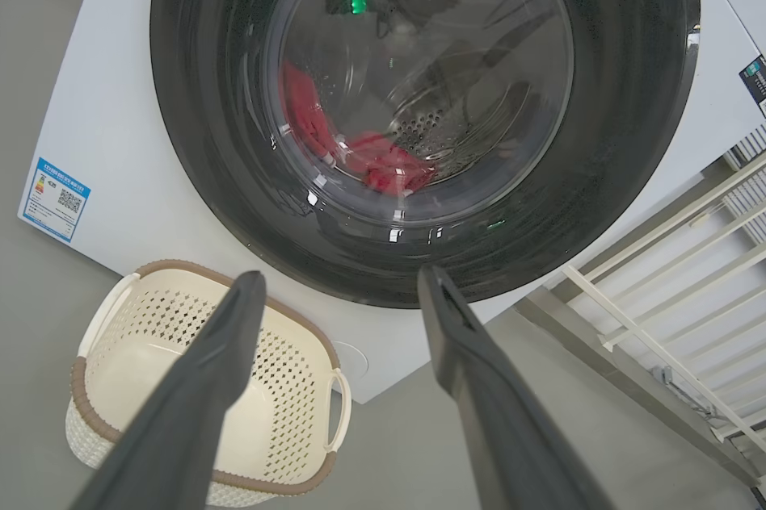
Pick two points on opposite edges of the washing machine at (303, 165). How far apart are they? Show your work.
True size ≈ 71.2 cm
Edges: (31, 165), (706, 165)
Apparent size = 706 - 31 = 675 px
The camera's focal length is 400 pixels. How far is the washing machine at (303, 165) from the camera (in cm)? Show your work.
Depth = focal length × true size / apparent size = 400 × 71.2 / 675 = 42.2 cm
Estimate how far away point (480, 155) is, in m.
0.43
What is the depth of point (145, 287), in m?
0.44
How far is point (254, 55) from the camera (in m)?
0.36
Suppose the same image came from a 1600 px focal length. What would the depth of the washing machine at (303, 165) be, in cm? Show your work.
Depth = focal length × true size / apparent size = 1600 × 71.2 / 675 = 168.8 cm
